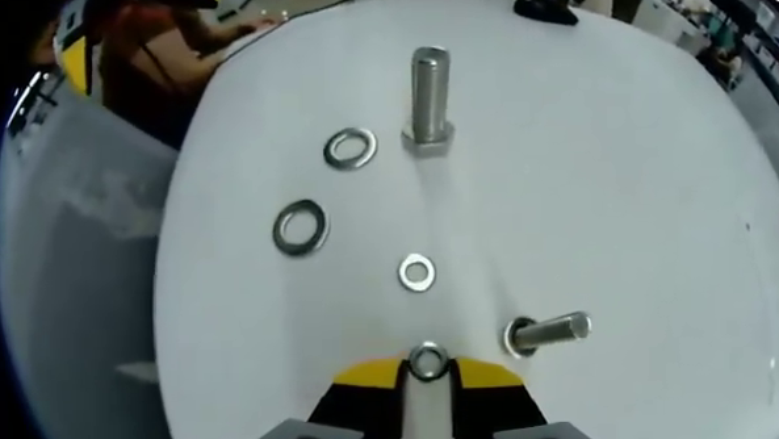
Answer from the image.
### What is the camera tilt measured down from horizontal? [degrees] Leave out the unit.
62

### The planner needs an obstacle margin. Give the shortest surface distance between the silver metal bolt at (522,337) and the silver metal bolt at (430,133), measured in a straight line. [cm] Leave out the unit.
10.5

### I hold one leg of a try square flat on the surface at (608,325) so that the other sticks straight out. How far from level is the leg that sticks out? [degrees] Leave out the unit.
90

